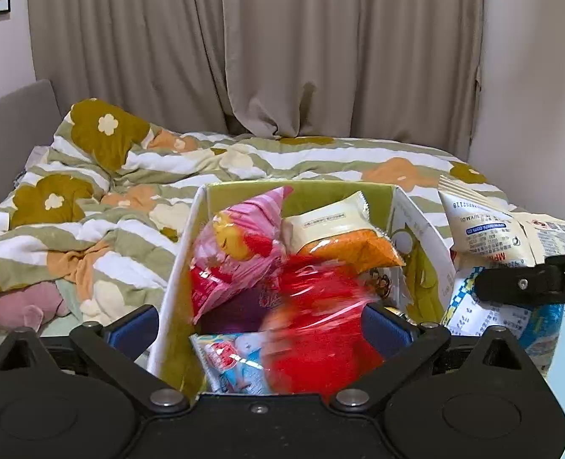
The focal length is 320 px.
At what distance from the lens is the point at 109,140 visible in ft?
3.022

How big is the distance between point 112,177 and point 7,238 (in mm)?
470

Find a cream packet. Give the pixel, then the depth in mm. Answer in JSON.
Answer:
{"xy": [328, 218], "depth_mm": 297}

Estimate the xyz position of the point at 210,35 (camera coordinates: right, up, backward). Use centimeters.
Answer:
(-27.8, 78.8, -107.8)

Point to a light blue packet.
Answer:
(237,358)

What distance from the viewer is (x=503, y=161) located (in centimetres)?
115.2

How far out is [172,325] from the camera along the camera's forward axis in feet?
0.670

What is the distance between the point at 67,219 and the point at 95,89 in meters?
0.815

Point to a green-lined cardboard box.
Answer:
(299, 195)

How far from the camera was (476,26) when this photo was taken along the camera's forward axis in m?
1.050

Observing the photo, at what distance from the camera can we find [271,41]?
43.66 inches

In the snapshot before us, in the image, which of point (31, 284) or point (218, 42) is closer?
point (31, 284)

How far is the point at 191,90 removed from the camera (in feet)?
4.135

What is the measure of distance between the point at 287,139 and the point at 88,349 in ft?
4.314

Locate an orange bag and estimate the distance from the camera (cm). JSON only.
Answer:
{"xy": [354, 248], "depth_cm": 27.8}

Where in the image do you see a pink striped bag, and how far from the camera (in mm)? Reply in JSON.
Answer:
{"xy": [242, 233], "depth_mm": 237}

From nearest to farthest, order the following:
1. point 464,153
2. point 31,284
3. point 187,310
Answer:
point 187,310 < point 31,284 < point 464,153

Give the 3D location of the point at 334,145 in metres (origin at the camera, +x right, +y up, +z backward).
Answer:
(0.200, 0.316, -1.156)

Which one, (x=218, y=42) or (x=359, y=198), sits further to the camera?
(x=218, y=42)

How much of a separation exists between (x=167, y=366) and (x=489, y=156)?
1.576 m

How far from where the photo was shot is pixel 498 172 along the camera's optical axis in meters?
1.193

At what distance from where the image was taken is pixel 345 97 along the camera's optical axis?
1303 mm
